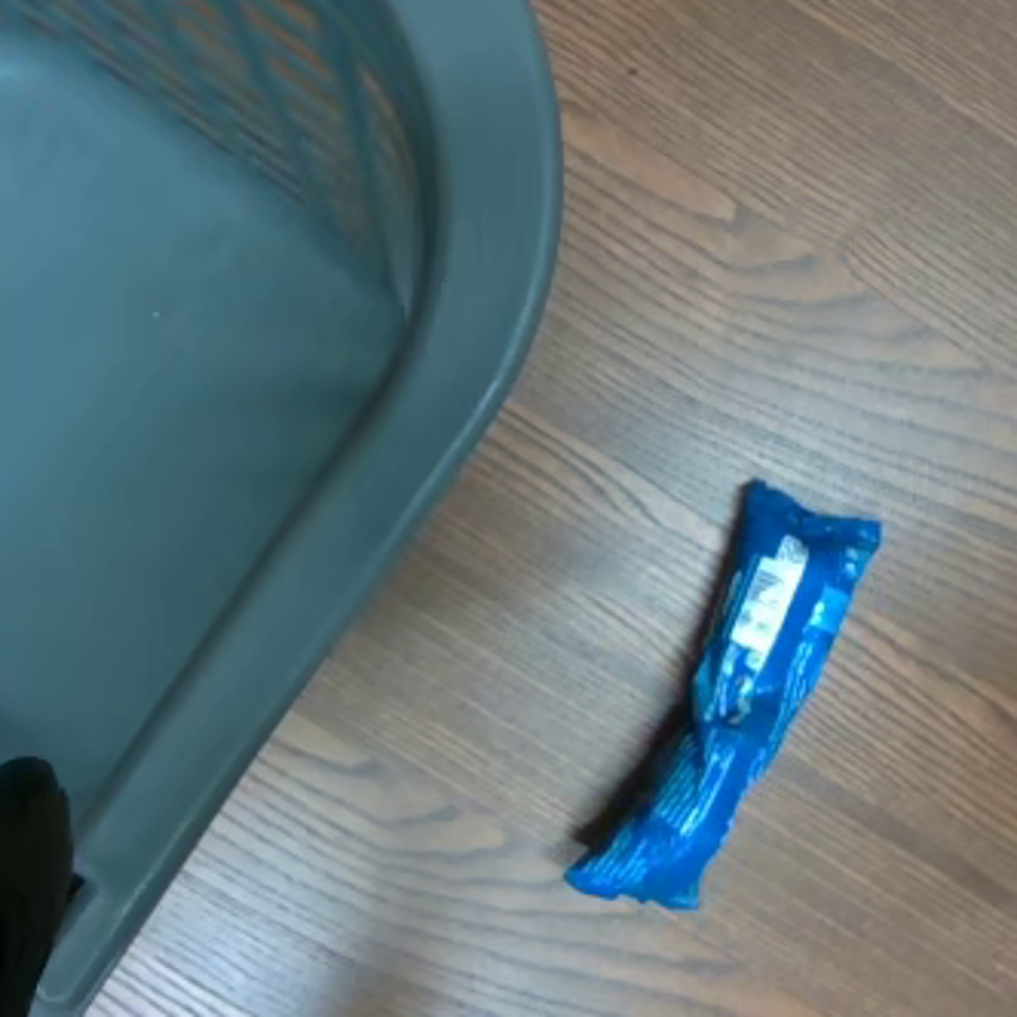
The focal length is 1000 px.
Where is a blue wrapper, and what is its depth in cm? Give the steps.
Location: (801, 562)
Edge pixels: (637, 896), (813, 515)
Span in pixels = sqrt((813 - 637)^2 + (896 - 515)^2) = 420 px
Physical span: about 17.8 cm
Distance = focal length * physical span / span in pixels = 1000 * 17.8 / 420 = 42.4 cm
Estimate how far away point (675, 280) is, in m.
0.432
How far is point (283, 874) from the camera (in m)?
0.426
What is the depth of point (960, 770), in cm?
44.4
